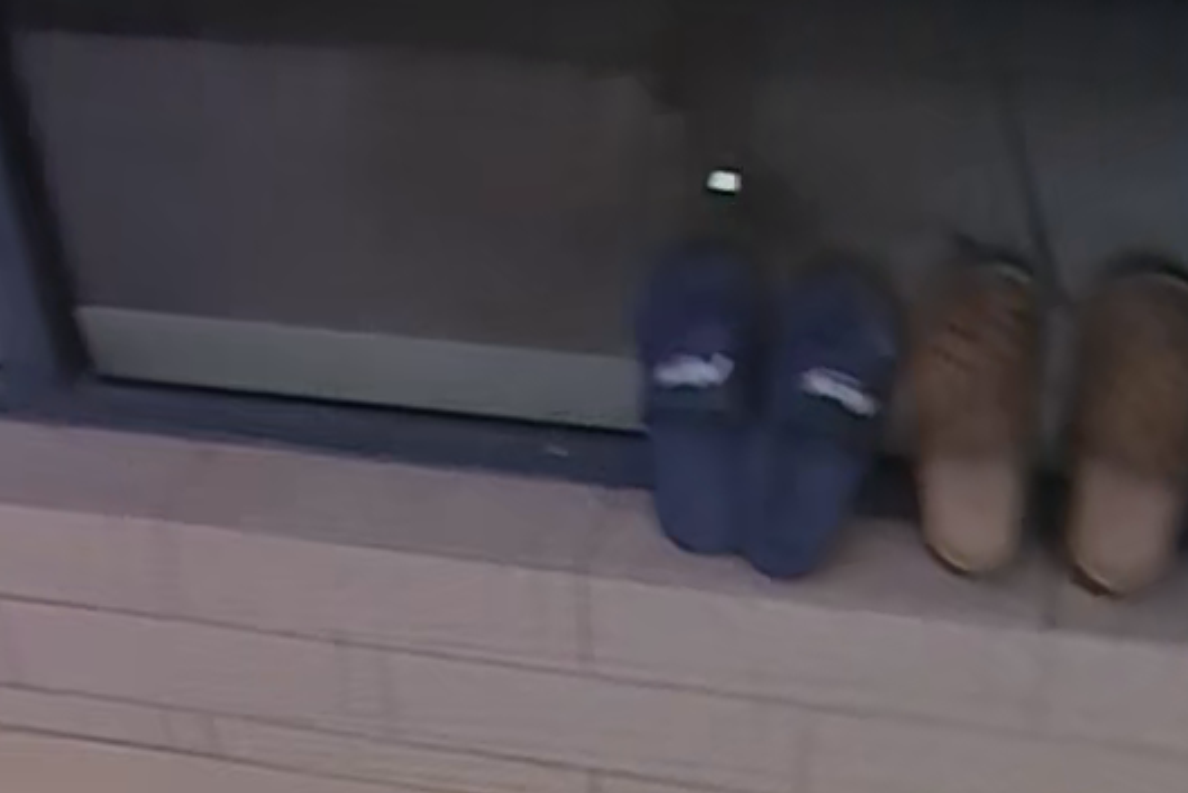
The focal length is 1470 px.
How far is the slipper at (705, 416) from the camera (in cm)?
127.0
